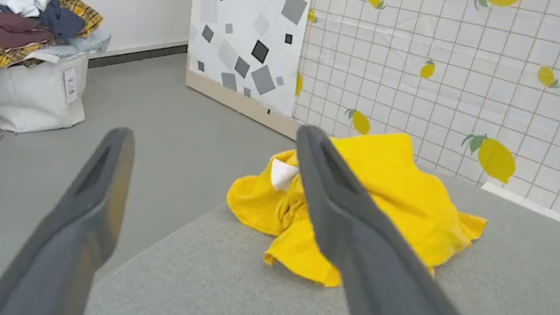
d(the point at (x=528, y=200), the white bag at (x=32, y=98))	135.1 centimetres
true distance the point at (x=401, y=98) to the point at (x=292, y=296)	88.2 centimetres
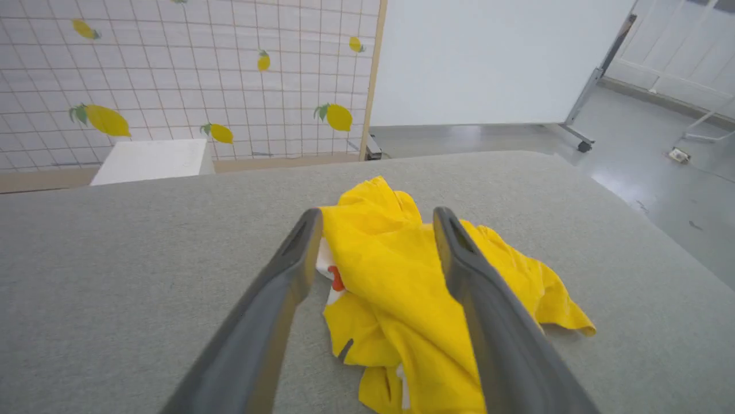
d(the garment at (x=402, y=288), the point at (x=472, y=63))	117.0 centimetres
true distance the point at (x=120, y=75) to the point at (x=173, y=69)	11.7 centimetres
